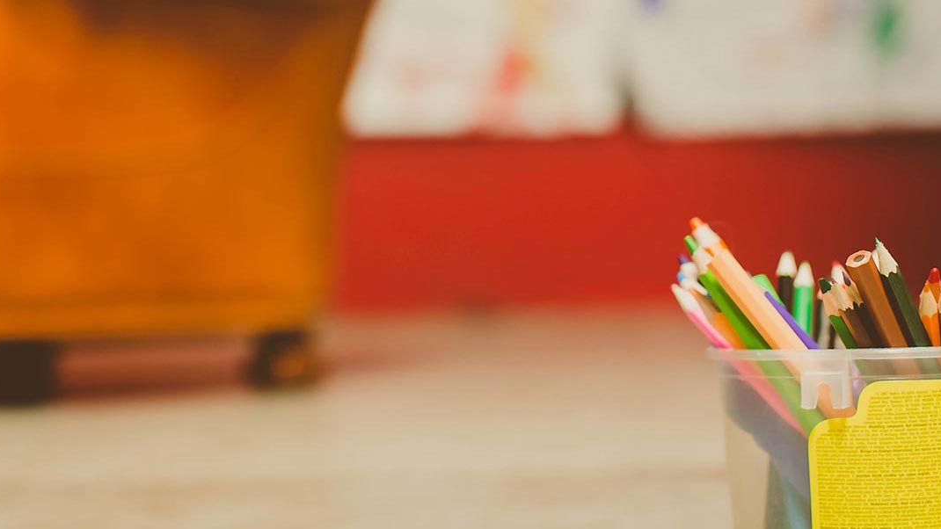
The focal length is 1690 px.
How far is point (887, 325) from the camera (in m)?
0.517
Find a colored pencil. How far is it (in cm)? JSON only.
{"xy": [758, 314], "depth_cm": 51.8}
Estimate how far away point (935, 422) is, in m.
0.512
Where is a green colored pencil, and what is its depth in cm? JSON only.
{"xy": [767, 365], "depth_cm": 52.2}
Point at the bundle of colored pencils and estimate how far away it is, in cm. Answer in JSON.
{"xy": [857, 310], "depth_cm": 52.0}
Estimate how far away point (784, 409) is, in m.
0.527
